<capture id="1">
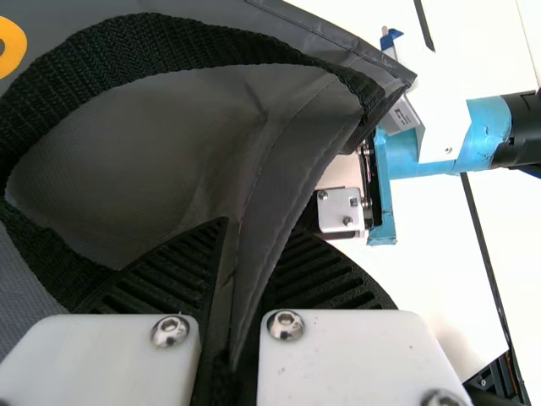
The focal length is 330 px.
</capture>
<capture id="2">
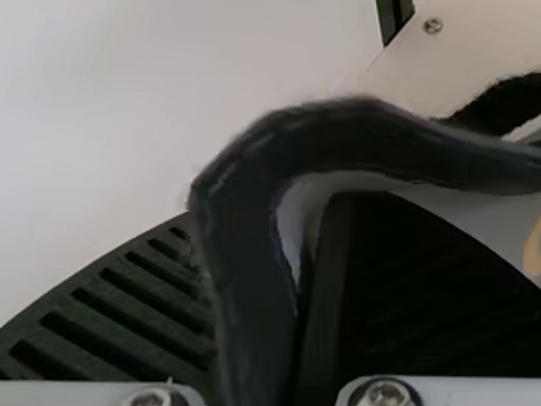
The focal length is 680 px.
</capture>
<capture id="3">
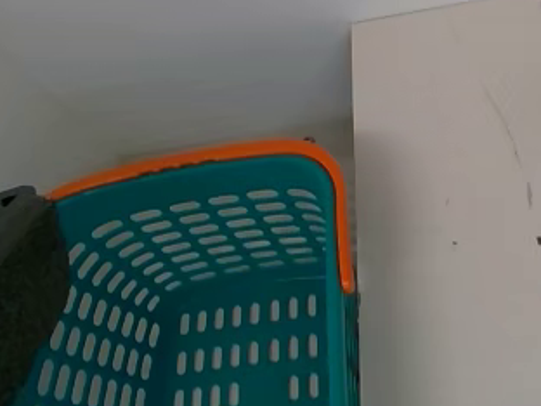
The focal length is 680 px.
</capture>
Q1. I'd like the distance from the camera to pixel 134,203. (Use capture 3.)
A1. 55.8 centimeters

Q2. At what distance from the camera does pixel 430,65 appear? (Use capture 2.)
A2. 46.9 centimeters

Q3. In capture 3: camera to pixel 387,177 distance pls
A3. 50.3 centimeters

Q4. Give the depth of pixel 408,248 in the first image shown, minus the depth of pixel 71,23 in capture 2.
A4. 15.2 centimeters

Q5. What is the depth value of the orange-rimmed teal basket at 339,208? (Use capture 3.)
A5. 43.6 centimeters

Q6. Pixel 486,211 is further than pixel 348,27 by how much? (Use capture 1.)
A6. 8.0 centimeters

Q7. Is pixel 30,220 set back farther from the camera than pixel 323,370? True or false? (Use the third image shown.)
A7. false

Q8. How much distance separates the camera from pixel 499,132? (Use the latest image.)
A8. 48.6 centimeters

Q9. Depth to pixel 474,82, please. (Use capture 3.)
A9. 51.1 centimeters

